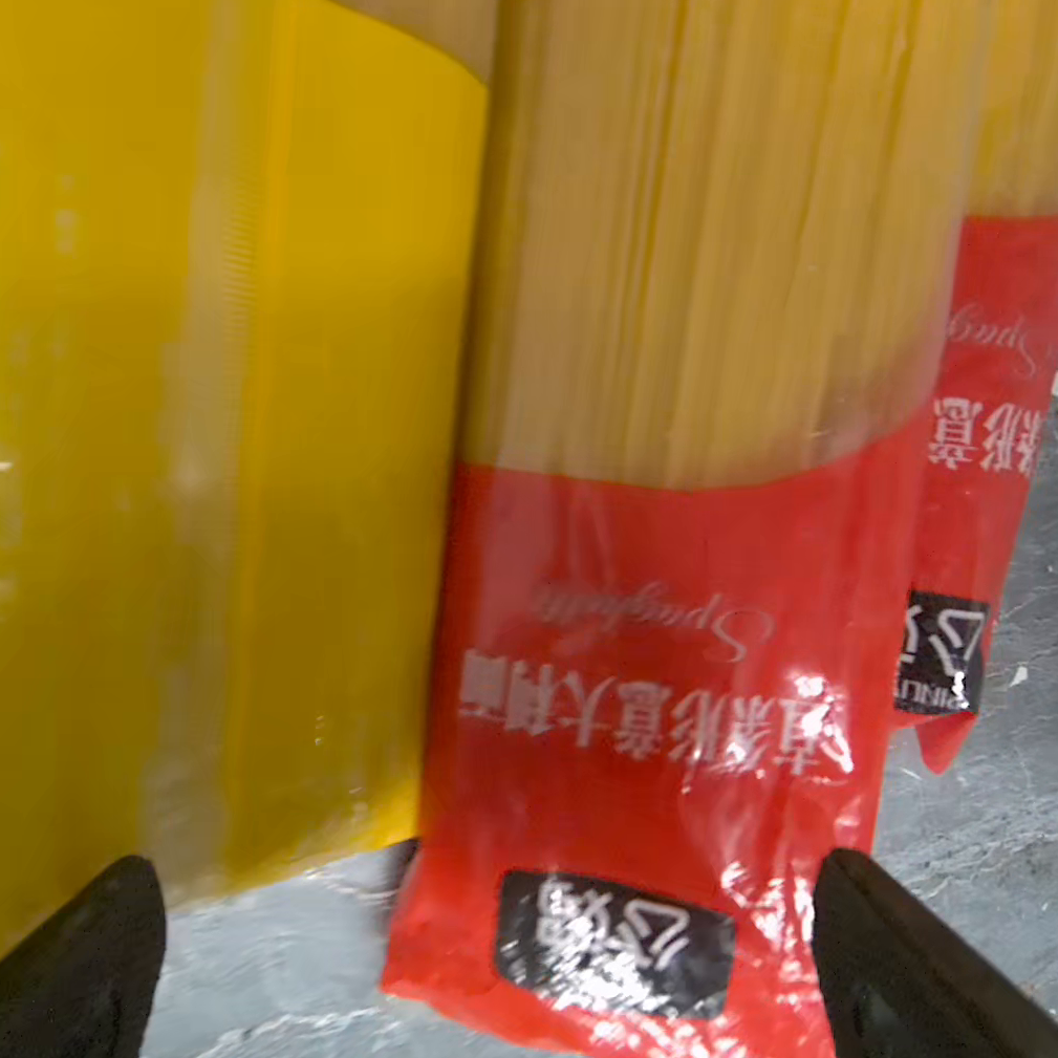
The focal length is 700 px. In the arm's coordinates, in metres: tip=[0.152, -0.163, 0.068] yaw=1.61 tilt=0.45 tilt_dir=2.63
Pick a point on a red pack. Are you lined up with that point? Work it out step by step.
Red pack: pixel (1019, 254)
Where the gripper would land: (447, 798)
Gap right in the image: about 0.104 m
Gap up in the image: about 0.091 m
Image right, in the arm's axes = (cos(yaw), sin(yaw)) = (cos(1.61), sin(1.61)) = (-0.039, 0.999)
Image up, in the arm's axes = (-sin(yaw), cos(yaw)) = (-0.999, -0.039)
Move = gap right * image right + gap up * image up = 0.104 * (-0.039, 0.999) + 0.091 * (-0.999, -0.039) = (-0.095, 0.100) m
Goal = tip + move = (0.152, -0.163) + (-0.095, 0.100) = (0.057, -0.063) m
Distance to move = sqrt((-0.095)^2 + 0.100^2) = 0.138 m
Lined up (within 0.02 m)? 0.138 >= 0.02, so no
